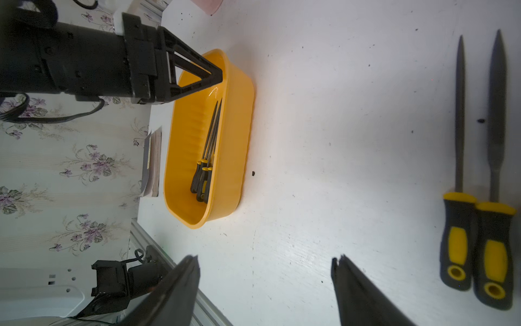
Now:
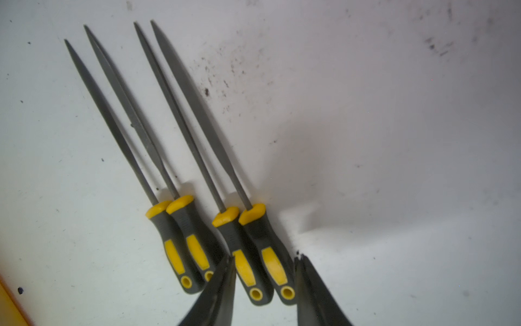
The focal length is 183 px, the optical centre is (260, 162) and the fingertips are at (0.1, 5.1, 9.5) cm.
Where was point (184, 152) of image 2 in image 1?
out of view
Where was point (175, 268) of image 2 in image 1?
[451, 255]
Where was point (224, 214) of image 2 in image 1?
out of view
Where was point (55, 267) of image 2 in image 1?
[291, 176]
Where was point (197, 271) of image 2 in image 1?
[473, 274]
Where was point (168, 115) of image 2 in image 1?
out of view
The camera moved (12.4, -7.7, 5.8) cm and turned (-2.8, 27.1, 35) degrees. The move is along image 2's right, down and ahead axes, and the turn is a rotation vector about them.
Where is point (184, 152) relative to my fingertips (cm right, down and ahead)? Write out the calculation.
Same point in image 1: out of view, so can't triangulate
Depth ≈ 11.5 cm
Right of the camera = (x − centre x) × depth ÷ focal length = (184 − 260) × 11.5 ÷ 183 = -4.8 cm
Down from the camera = (y − centre y) × depth ÷ focal length = (152 − 162) × 11.5 ÷ 183 = -0.6 cm
Offset = (right, down, depth) − fingertips = (-4.8, -0.6, 11.5) − (0.1, 5.1, 9.5) = (-4.9, -5.7, 2.0) cm
Would closing now pinch that exact spot? no
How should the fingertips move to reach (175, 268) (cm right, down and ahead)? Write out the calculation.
Same point in image 1: (451, 255)
Lens distortion: small
Without the rotation = (451, 255) rotated by (2.8, -27.1, -35) degrees = (335, 152)
Disparity in x = 335 − 175 = 160 px
Pixels from centre = 335 − 260 = 75 px
Depth = (focal length × move right − pixels from centre × move ahead) ÷ disparity = (183 × 12.4 − 75 × 5.8) ÷ 160 = (2269.2 − 435) ÷ 160 = 1834.2 ÷ 160 = 11.5 cm
Right of the camera ≈ -5.3 cm
Down from the camera ≈ 6.2 cm
Offset = (right, down, depth) − fingertips = (-5.3, 6.2, 11.5) − (0.1, 5.1, 9.5) = (-5.4, 1.1, 2.0) cm
Would closing now pinch that exact spot? no
